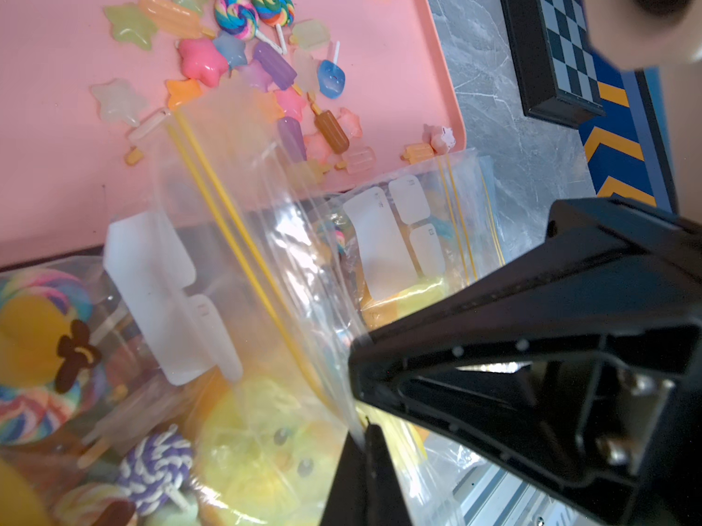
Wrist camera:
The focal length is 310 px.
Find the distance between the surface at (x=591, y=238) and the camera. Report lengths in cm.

Its depth is about 8.7 centimetres.

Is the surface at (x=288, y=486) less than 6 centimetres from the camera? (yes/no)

No

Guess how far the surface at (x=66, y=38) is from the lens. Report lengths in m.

0.151 metres, roughly.

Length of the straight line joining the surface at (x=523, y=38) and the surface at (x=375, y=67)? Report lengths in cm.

~25.4 centimetres

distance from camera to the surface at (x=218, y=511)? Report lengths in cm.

Roughly 13.2 centimetres.

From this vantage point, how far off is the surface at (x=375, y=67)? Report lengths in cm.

The surface at (x=375, y=67) sits about 25.2 centimetres away.

